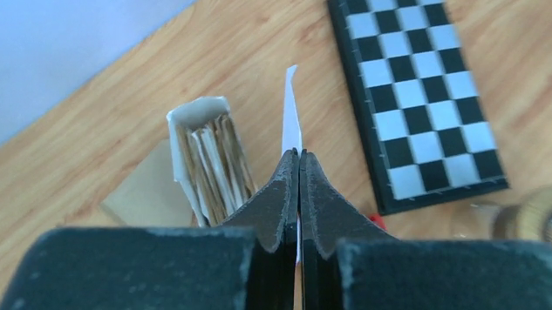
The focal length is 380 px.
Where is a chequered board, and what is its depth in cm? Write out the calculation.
Position in the image: (423, 126)
Edge pixels: (353, 103), (471, 74)
Size in the image = √((471 − 353)² + (103 − 74)²) = 122 px
Actual size ≈ 16.3 cm
Depth = focal length × actual size ÷ size in the image = 380 × 16.3 ÷ 122 = 50.8 cm
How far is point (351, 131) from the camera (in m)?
0.50
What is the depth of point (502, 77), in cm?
54.2
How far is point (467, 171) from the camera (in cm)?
45.8
